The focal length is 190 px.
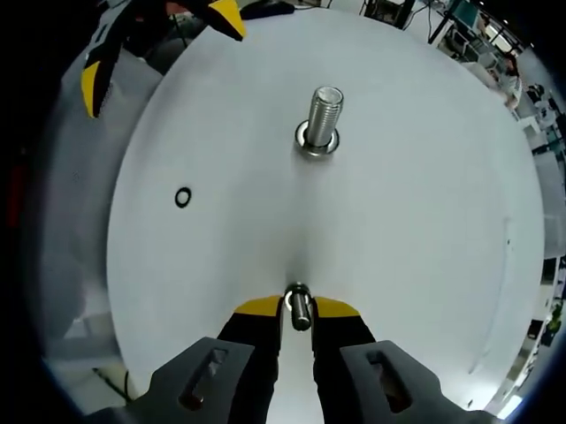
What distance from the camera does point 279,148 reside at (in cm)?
15.4

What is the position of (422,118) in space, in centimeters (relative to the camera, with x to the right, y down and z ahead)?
(16.2, -11.9, 16.4)

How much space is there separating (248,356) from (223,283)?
0.316ft

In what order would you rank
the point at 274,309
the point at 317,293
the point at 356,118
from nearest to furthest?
1. the point at 274,309
2. the point at 317,293
3. the point at 356,118

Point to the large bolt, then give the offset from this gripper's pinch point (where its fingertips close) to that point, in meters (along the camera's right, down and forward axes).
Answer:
(323, 119), offset (0.017, -0.122, -0.021)

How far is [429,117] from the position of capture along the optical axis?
0.541 feet

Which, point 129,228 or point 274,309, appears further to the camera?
point 129,228

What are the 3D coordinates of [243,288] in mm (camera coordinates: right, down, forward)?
(-36, 57, 138)

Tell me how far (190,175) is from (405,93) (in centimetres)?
26.9

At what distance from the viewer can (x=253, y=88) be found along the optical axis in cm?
16.4

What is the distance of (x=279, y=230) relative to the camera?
0.144 meters

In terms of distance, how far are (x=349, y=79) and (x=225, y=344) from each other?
25.3 cm

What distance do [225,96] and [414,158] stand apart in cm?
20.8

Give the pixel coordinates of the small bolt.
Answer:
[300,307]

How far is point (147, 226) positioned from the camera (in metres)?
0.143

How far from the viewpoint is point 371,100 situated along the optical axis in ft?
0.540

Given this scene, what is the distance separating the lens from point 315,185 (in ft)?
0.491

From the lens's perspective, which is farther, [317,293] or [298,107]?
[298,107]

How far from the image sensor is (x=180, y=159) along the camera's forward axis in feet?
0.501
